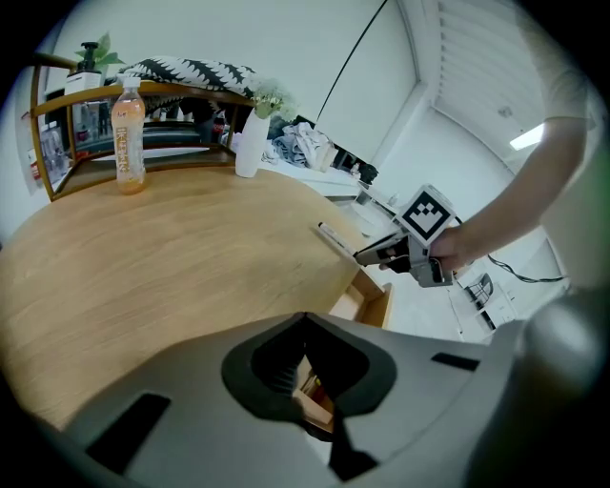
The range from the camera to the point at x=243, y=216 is 10.9 inches.
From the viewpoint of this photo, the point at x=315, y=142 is 40.5 inches away.
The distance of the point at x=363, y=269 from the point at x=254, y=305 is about 12.8 inches.
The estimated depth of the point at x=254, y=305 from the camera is 6.5 inches.
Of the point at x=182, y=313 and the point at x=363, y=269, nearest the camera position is the point at x=182, y=313.
